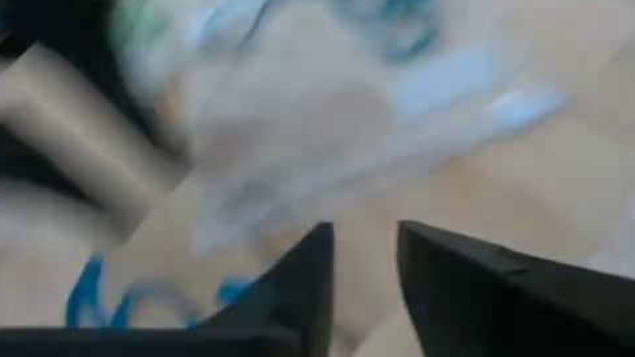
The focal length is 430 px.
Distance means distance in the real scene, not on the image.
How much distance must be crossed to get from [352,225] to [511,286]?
0.113 meters

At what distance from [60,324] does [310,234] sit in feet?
0.635

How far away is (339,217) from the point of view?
7.09 inches

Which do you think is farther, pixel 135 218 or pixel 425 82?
pixel 135 218

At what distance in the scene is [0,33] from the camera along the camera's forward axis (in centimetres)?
13.2

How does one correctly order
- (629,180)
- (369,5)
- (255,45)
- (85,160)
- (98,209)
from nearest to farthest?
(629,180) → (98,209) → (369,5) → (255,45) → (85,160)

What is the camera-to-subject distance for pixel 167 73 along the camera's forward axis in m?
0.268

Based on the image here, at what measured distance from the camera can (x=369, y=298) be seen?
0.162m

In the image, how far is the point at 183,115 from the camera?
0.810 feet

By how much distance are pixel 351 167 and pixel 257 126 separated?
0.197ft

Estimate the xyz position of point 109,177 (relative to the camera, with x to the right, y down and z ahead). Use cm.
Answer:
(-12.2, 0.0, 25.3)

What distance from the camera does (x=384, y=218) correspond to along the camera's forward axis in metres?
0.172

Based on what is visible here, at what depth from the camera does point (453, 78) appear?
0.182 m

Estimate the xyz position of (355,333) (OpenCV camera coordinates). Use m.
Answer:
(0.014, 0.057, 0.160)

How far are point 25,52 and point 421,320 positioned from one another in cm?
13.5

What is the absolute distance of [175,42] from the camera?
0.277 m

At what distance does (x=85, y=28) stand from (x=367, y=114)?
4.55 inches

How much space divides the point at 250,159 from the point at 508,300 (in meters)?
0.164

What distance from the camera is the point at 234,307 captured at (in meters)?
0.066

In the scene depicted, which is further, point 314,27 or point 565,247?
point 314,27

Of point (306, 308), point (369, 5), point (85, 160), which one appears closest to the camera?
point (306, 308)

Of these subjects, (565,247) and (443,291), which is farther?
(565,247)

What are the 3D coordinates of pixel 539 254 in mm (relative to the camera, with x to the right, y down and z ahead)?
(75, 26, 144)
